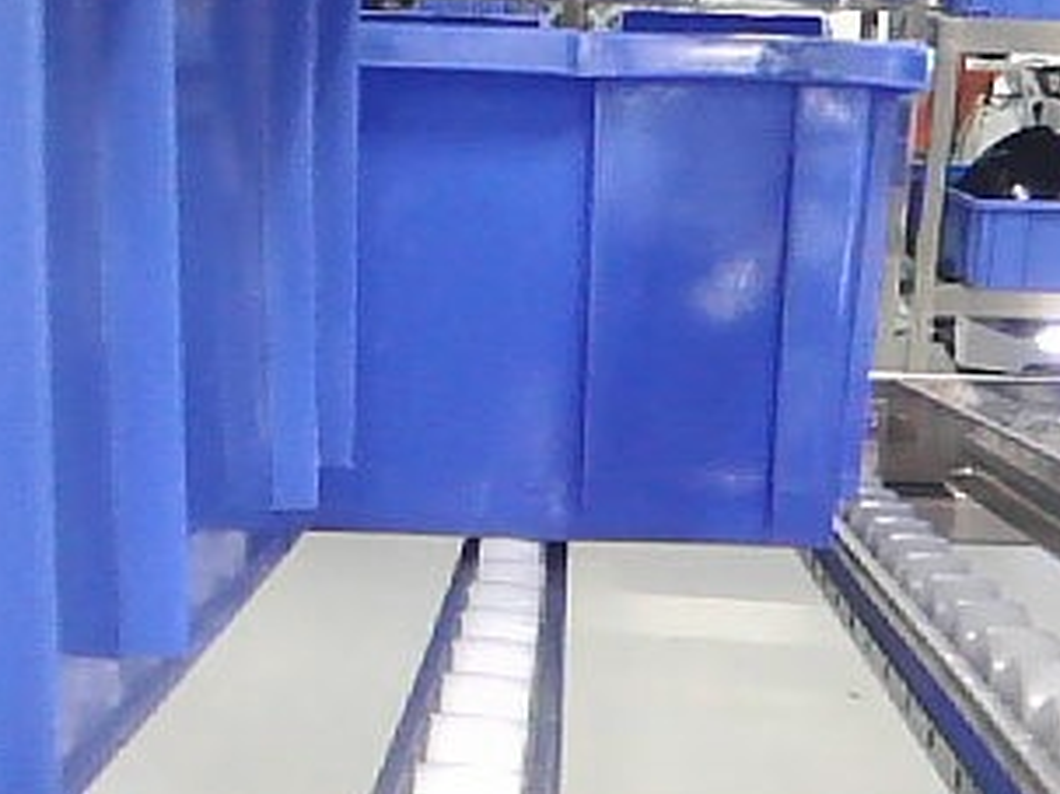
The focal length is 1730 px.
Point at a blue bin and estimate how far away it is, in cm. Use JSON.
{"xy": [620, 229], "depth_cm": 59.8}
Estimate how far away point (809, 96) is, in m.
0.585
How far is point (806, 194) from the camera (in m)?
0.594
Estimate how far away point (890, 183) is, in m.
0.609
